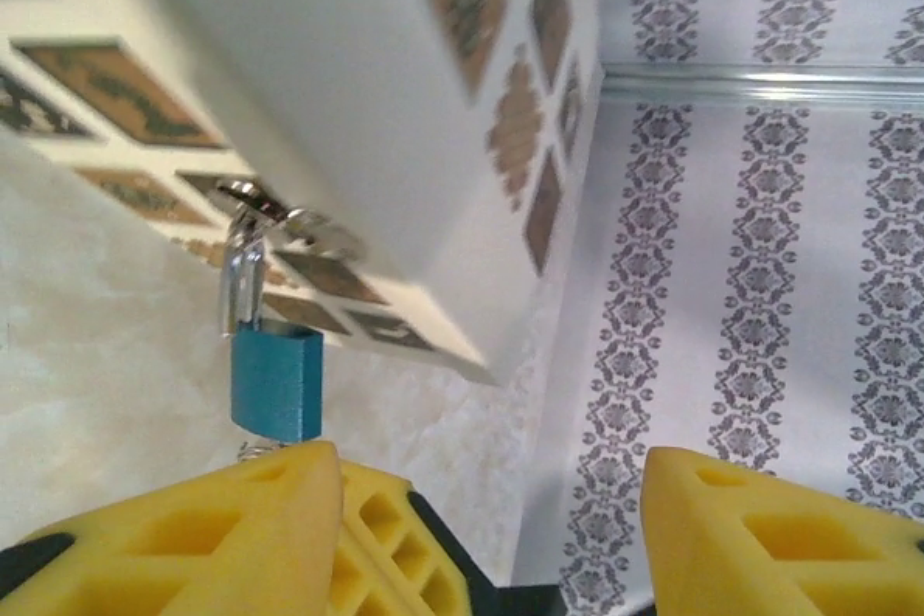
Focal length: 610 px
Q1. Where does the padlock at 277,380 sit, left or right, with respect to the gripper?
A1. left

Q2. I need the approach-axis distance from the fingertips to the padlock at 277,380.
A2. 3.9 centimetres

